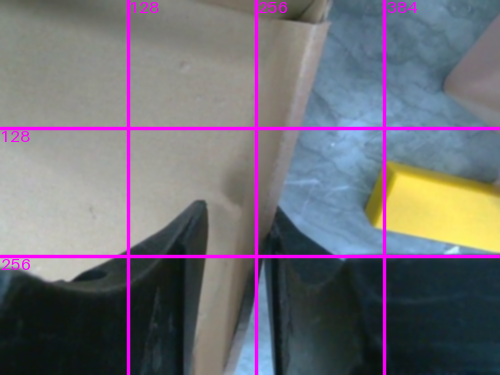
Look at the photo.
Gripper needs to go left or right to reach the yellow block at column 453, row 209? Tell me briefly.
To grasp the yellow block at column 453, row 209, the jaws have to slide right.
